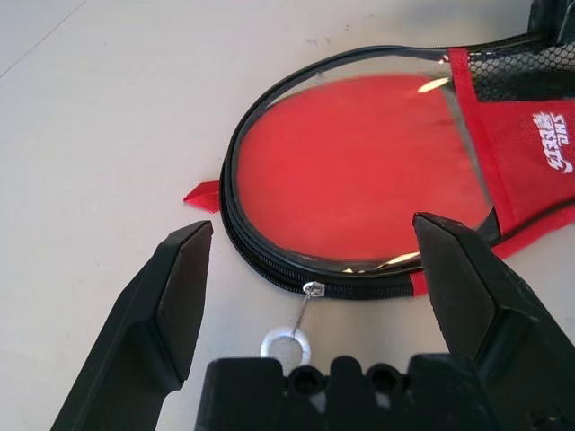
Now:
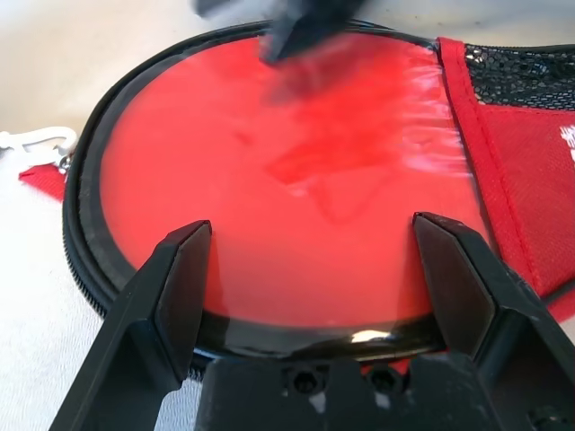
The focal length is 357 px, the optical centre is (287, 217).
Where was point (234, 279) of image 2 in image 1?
[354, 248]
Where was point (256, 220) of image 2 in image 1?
[359, 215]
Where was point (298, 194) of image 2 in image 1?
[381, 197]
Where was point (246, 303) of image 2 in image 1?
[365, 260]
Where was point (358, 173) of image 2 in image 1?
[416, 181]
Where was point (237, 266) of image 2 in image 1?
[355, 241]
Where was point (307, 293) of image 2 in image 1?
[398, 250]
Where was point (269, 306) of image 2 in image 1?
[378, 260]
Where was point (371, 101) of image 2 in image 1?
[416, 134]
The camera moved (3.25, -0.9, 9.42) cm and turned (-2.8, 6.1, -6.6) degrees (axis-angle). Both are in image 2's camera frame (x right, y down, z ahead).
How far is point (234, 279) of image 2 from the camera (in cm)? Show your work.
Same point in image 1: (354, 248)
Lens distortion: small
Without the rotation = (354, 248) rotated by (2.8, -6.1, 6.6) degrees = (312, 235)
Parallax in x = 312 - 234 = 78 px
Pixels from centre = 312 - 287 = 25 px
Depth = (focal length * move right - pixels from centre * move ahead) / parallax = (357 * 3.25 - 25 * 9.42) / 78 = (1160.25 - 235.5) / 78 = 924.75 / 78 = 11.9 cm
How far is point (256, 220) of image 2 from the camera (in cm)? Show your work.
Same point in image 1: (359, 215)
Lens distortion: small
Without the rotation = (359, 215) rotated by (2.8, -6.1, 6.6) degrees = (321, 204)
Parallax in x = 321 - 256 = 65 px
Pixels from centre = 321 - 287 = 34 px
Depth = (focal length * move right - pixels from centre * move ahead) / parallax = (357 * 3.25 - 34 * 9.42) / 65 = (1160.25 - 320.28) / 65 = 839.97 / 65 = 12.9 cm
